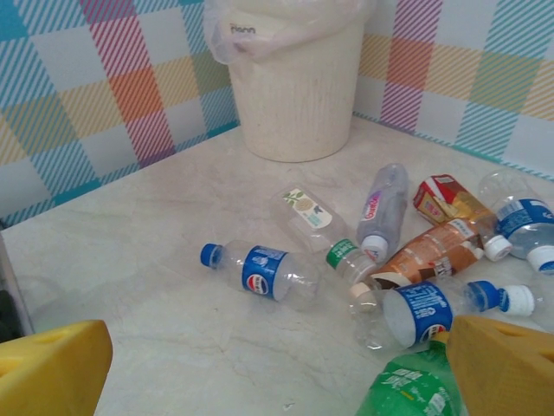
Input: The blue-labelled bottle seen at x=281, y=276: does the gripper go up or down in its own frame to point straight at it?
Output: Down.
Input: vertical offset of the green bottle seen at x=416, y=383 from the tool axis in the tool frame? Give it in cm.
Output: Down: 16.8 cm.
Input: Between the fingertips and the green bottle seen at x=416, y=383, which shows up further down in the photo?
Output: The green bottle seen at x=416, y=383.
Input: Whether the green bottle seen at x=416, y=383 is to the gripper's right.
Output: Yes.
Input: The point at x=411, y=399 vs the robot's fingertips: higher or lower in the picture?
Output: Lower.
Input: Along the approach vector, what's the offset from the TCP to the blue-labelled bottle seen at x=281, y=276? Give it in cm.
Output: Roughly 23.2 cm.
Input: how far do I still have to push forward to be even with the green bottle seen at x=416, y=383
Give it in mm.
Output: Roughly 111 mm.
